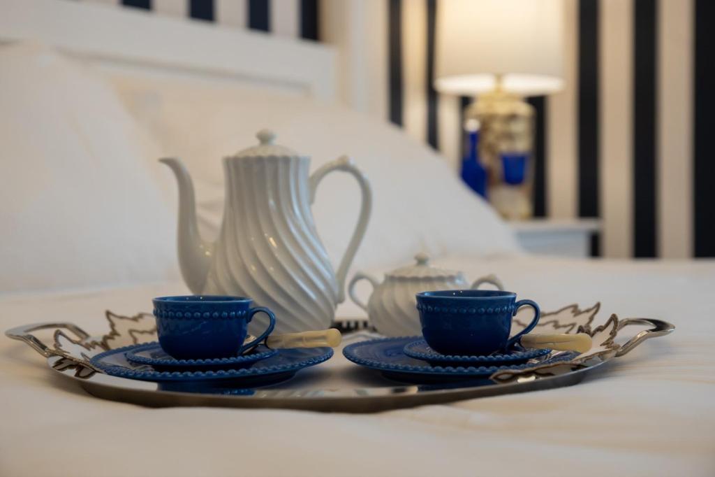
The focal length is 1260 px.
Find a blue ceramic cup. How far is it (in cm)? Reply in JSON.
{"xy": [205, 325], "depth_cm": 104.2}
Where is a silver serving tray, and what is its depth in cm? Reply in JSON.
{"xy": [331, 374], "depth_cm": 106.3}
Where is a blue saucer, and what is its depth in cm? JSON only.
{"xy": [239, 375], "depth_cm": 99.5}
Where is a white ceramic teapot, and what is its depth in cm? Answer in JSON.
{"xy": [268, 236], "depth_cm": 123.7}
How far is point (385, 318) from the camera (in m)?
1.275
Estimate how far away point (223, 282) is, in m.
1.223
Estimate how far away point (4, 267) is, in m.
1.587
